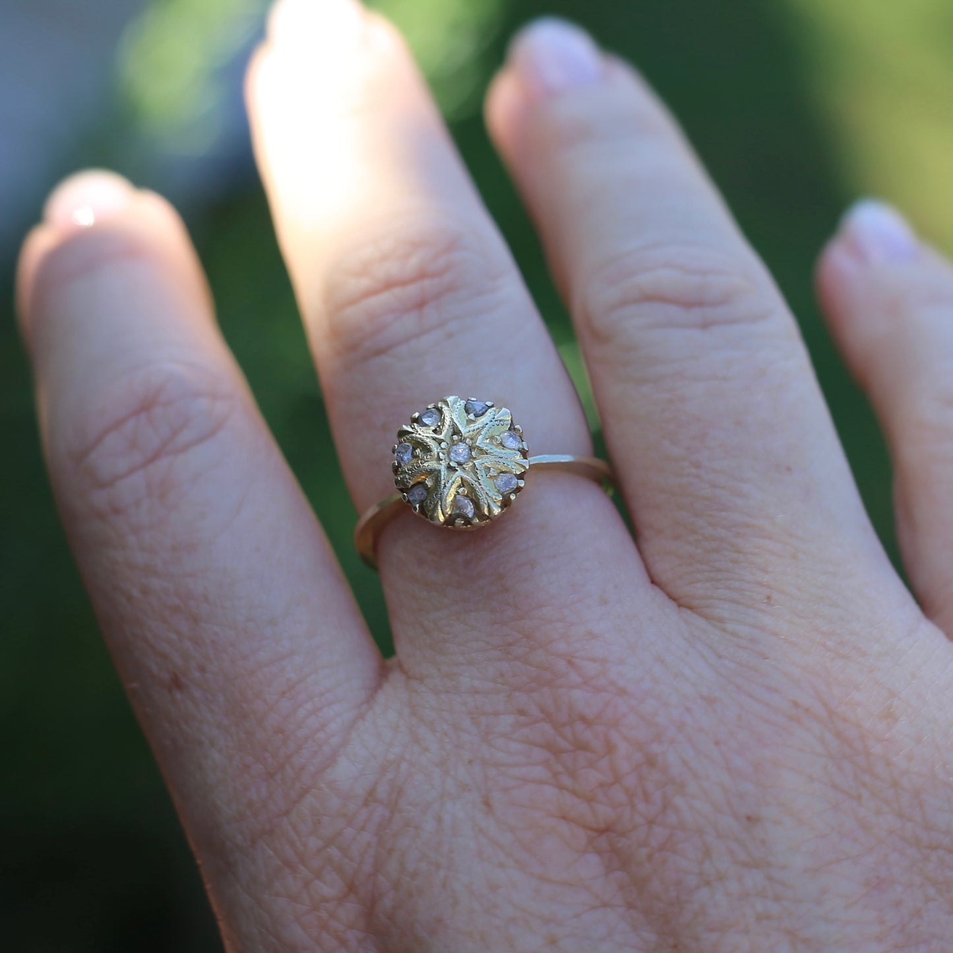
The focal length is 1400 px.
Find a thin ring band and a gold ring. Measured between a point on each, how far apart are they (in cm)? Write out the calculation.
Thin ring band: at (398, 505), depth ≈ 11.1 cm
Gold ring: at (461, 469), depth ≈ 10.7 cm
Difference in the image plane ≈ 0.6 cm
Depth difference = 11.1 - 10.7 = 0.4 cm
Straight-line distance = √(difference in the image plane² + depth difference²) = √(0.6² + 0.4²) = 0.7 cm
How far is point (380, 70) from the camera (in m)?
0.129
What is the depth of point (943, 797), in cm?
10.5
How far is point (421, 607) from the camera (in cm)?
11.1
